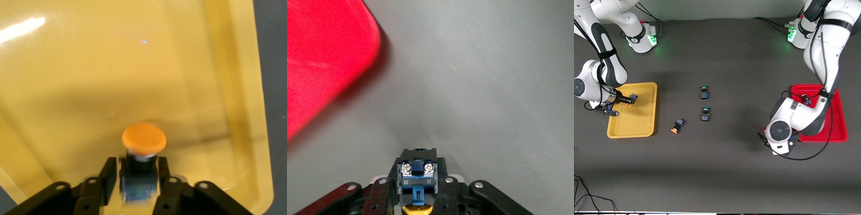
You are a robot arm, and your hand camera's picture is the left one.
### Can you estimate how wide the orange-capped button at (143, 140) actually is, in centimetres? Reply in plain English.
The real-world width of the orange-capped button at (143, 140) is close to 3.7 centimetres.

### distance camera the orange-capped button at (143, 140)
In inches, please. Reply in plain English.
The camera is separated from the orange-capped button at (143, 140) by 5.7 inches.

